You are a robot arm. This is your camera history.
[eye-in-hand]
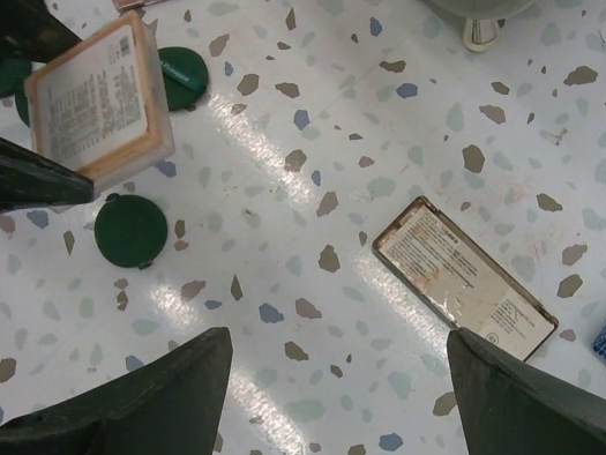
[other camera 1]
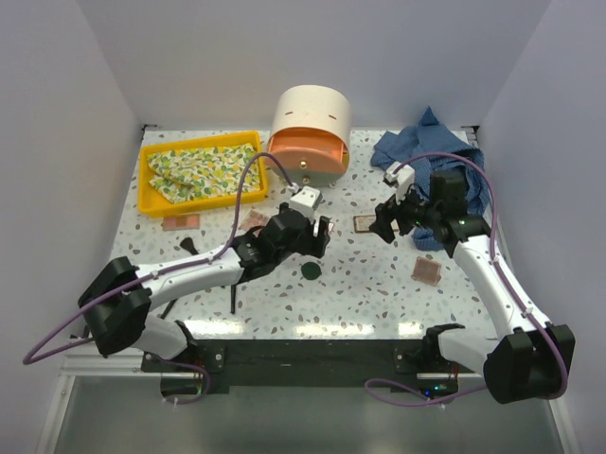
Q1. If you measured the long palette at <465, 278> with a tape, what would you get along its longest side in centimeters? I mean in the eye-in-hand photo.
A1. Approx. 12.9 cm

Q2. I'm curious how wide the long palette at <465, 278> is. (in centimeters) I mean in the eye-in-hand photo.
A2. Approx. 5.4 cm

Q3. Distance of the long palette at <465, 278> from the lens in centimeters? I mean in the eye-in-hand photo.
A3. Approx. 30.8 cm

